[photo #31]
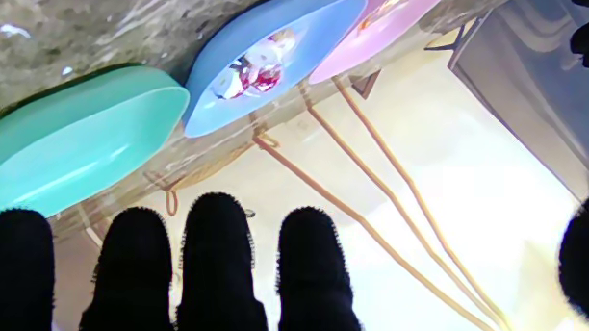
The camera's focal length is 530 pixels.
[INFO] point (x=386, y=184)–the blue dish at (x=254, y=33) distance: 56.0 centimetres
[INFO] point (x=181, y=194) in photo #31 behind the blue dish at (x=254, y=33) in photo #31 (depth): 37.4 centimetres
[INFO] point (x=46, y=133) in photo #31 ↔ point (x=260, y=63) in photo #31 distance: 16.8 centimetres
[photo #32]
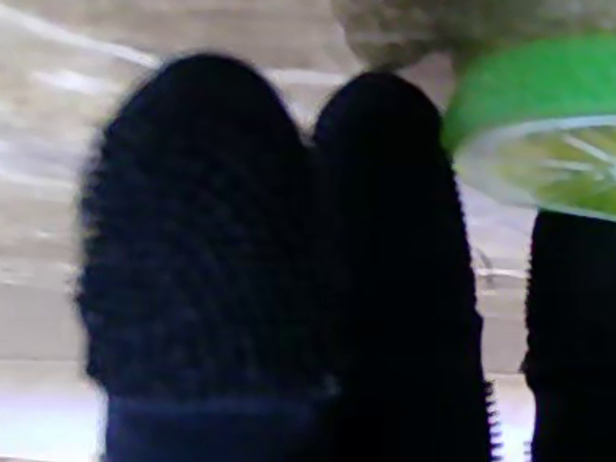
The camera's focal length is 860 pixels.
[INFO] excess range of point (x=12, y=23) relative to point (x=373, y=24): 2.2 centimetres
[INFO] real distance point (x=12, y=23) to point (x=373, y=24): 4.5 centimetres
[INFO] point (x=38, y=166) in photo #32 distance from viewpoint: 19.1 centimetres
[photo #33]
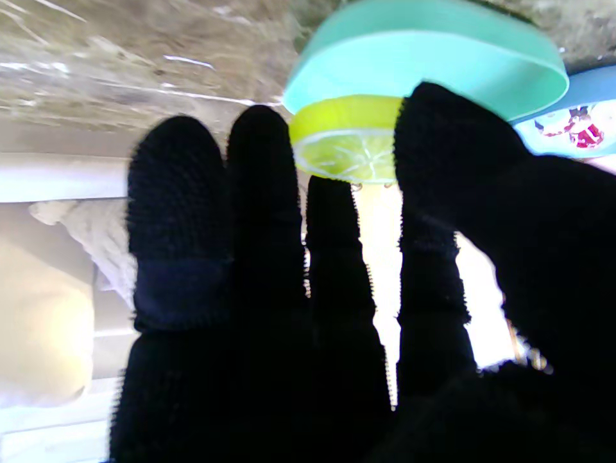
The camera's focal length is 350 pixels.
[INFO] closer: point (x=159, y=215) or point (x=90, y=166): Point (x=159, y=215)
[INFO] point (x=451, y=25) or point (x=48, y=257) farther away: Point (x=48, y=257)
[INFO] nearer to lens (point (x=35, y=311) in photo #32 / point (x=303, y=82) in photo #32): Point (x=303, y=82) in photo #32
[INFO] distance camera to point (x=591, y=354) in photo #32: 13.6 centimetres
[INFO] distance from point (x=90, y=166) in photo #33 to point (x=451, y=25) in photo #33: 36.0 centimetres
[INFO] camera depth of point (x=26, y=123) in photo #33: 34.5 centimetres
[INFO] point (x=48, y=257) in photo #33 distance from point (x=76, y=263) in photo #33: 2.5 centimetres
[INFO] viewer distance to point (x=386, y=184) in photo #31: 83.1 centimetres
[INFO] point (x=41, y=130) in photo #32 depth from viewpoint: 16.3 centimetres
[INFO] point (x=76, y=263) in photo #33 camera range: 38.2 centimetres
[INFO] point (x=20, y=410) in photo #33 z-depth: 33.4 centimetres
